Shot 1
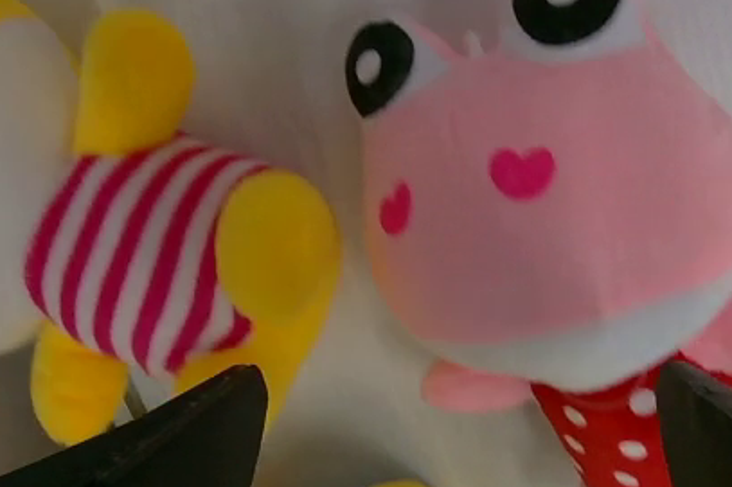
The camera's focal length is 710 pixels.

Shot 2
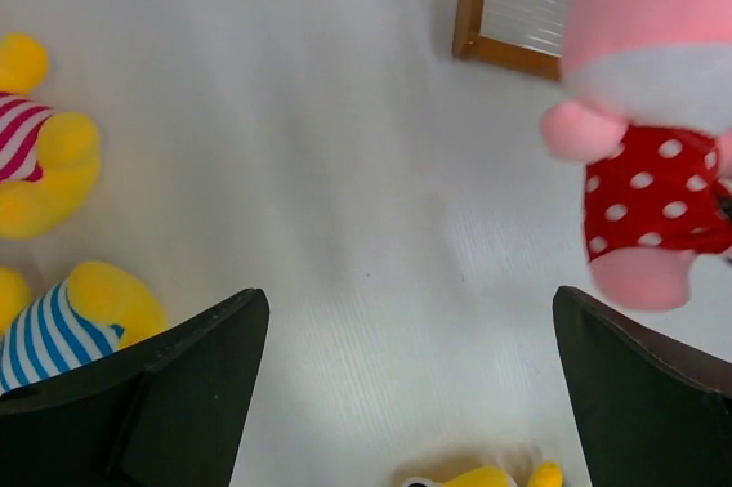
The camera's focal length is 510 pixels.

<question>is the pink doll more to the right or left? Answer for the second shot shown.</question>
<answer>right</answer>
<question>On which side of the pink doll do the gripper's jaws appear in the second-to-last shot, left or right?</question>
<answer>left</answer>
